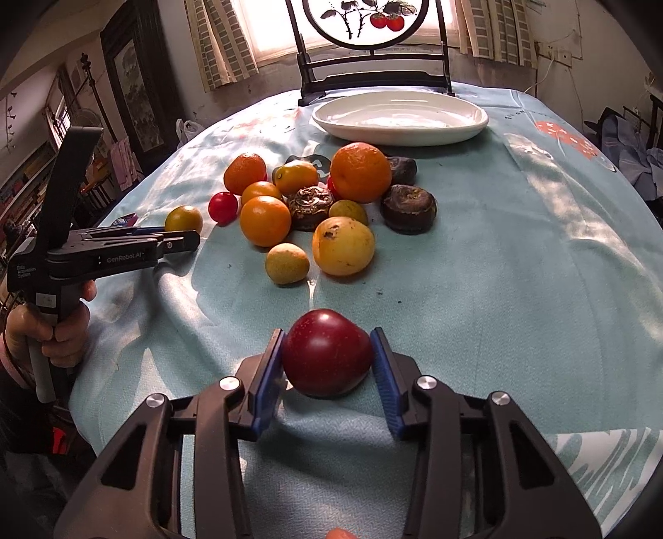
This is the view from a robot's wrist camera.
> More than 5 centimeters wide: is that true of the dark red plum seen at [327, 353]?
no
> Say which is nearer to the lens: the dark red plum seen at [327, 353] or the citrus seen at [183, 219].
the dark red plum
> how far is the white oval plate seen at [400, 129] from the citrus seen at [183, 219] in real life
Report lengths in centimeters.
approx. 22.9 centimeters
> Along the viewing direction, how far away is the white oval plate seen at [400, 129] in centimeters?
approx. 22.3 centimeters
